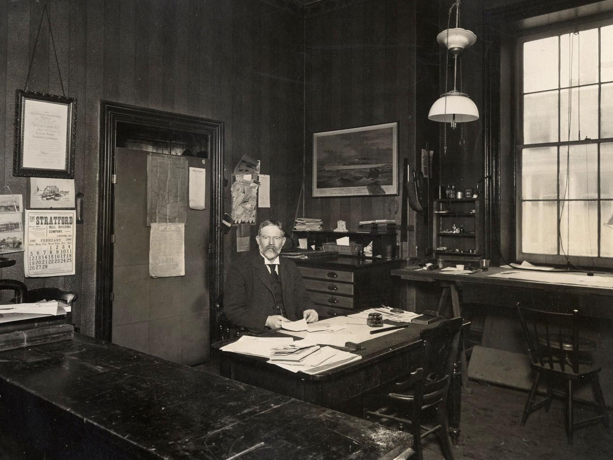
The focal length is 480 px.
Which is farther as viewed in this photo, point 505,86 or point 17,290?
point 505,86

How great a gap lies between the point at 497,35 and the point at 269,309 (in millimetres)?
3806

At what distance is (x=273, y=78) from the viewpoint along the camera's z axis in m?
5.62

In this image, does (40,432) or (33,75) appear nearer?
(40,432)

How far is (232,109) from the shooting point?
5.13 metres

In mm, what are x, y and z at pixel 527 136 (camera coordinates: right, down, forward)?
(2325, -990, 4982)

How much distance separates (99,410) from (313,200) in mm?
4656

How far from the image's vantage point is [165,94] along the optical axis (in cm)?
448

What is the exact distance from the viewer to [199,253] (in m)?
4.82

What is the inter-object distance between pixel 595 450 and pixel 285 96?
4.61m

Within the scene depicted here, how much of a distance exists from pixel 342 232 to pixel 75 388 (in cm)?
403

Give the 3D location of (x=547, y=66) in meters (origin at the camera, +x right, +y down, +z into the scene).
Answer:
(2.47, -1.68, 4.84)

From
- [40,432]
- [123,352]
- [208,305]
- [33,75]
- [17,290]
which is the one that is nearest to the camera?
[40,432]

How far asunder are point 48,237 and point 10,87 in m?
1.11

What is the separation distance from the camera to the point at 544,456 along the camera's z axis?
2987mm

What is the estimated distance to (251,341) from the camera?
96.5 inches

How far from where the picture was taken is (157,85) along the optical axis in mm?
4414

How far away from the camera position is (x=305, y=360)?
85.1 inches

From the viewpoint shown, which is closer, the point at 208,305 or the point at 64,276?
the point at 64,276

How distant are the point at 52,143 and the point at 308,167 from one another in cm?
305

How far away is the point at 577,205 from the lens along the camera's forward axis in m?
4.63

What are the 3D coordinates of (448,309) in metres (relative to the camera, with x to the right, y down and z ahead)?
(1.52, 0.85, 5.08)

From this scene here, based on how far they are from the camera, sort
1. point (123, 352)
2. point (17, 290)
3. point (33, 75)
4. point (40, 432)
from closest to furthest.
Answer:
point (40, 432) < point (123, 352) < point (17, 290) < point (33, 75)
